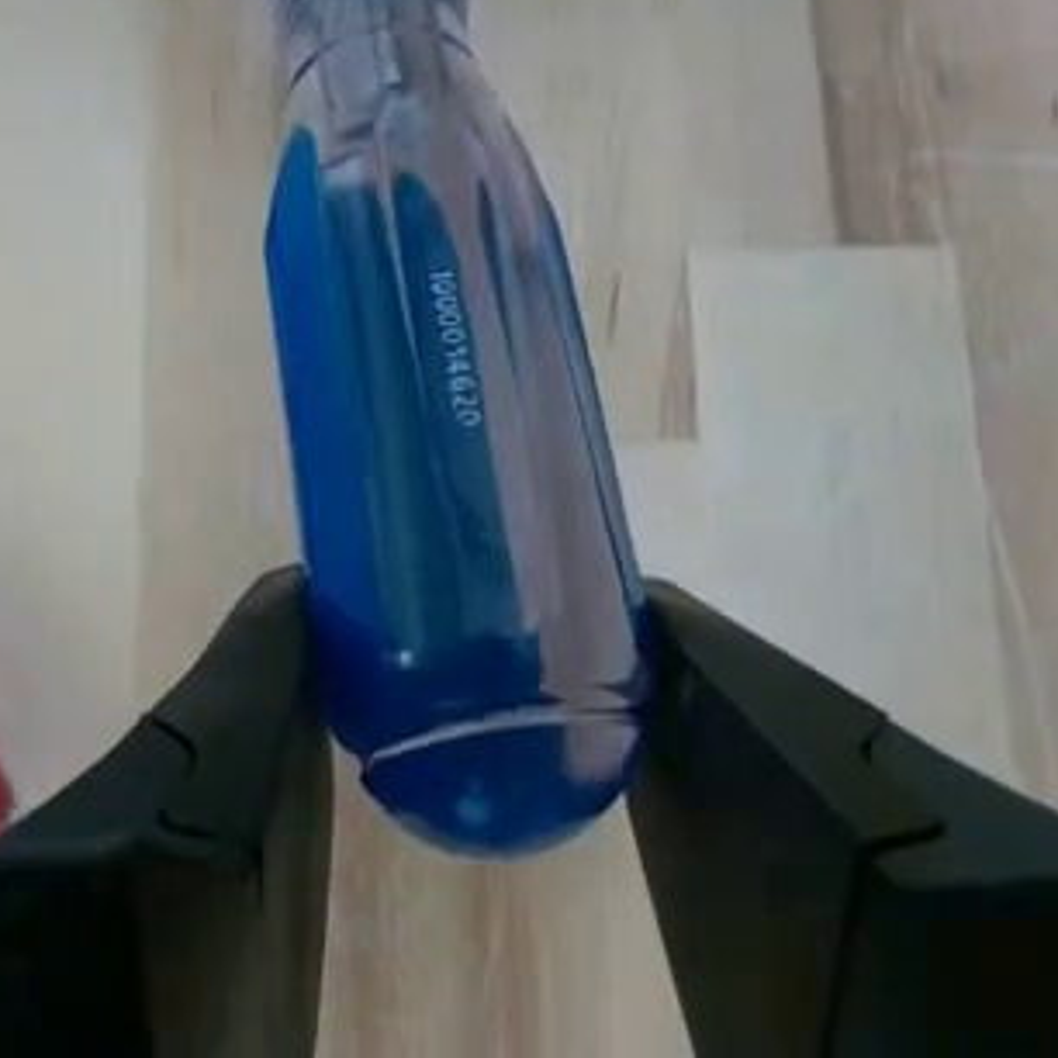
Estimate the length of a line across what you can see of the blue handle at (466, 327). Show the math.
Actual size ~ 2.9 cm
Edges: (277, 351), (579, 314)
Apparent size = sqrt((579 - 277)**2 + (351 - 314)**2) = 304 px
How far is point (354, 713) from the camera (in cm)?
8.9
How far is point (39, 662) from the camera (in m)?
0.174
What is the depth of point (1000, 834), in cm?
6.0
